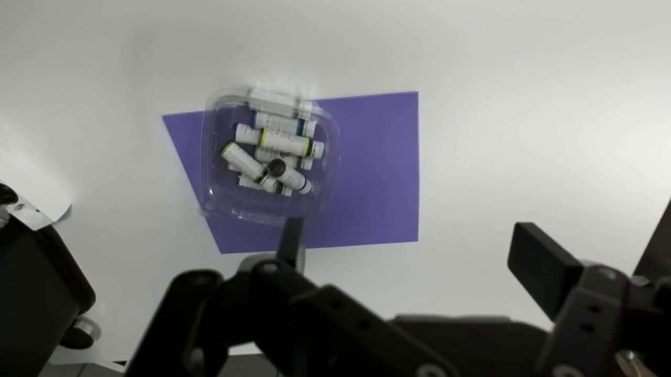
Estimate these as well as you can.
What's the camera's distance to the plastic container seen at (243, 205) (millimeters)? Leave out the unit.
581
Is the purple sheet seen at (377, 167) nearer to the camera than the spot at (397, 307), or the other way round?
purple sheet seen at (377, 167)
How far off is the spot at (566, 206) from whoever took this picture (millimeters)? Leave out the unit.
576
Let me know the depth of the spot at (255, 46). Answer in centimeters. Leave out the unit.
43.6
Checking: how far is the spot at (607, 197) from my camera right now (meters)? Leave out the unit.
0.564
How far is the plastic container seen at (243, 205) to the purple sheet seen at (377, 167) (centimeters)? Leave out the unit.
21.1
